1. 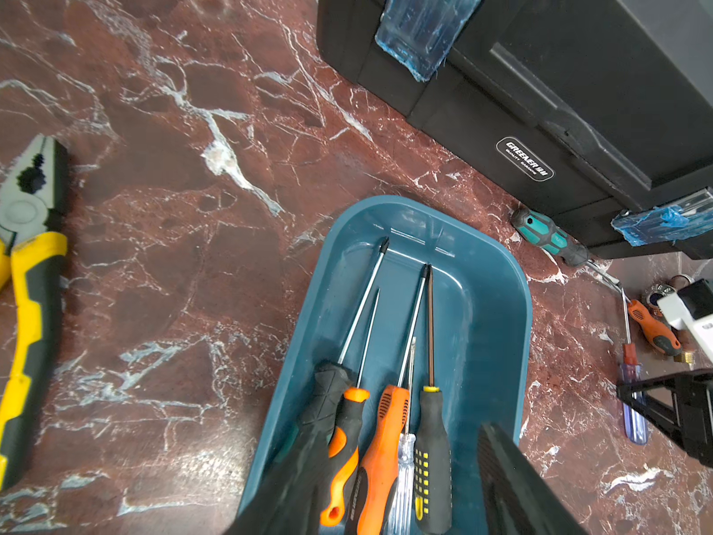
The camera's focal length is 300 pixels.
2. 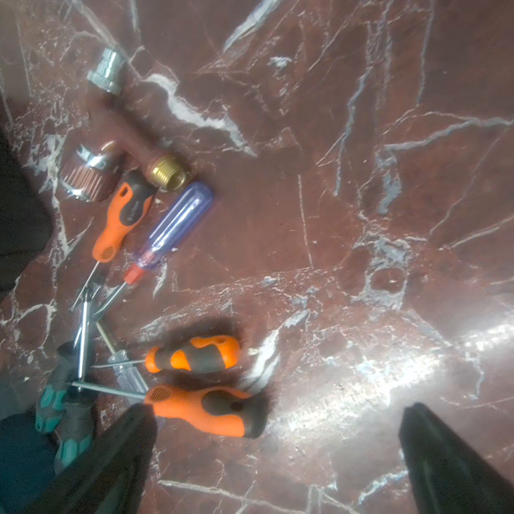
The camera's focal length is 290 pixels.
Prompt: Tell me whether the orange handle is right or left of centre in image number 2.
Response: Left.

